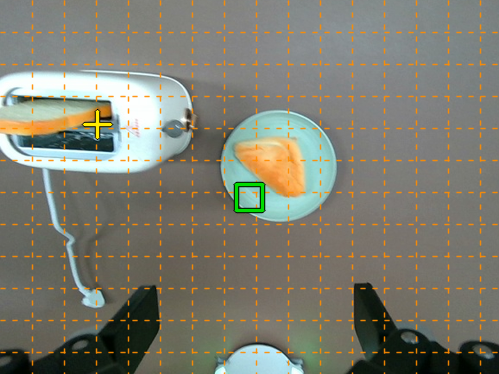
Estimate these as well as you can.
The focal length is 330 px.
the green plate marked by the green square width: 8.0 in
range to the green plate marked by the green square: 24.0 in
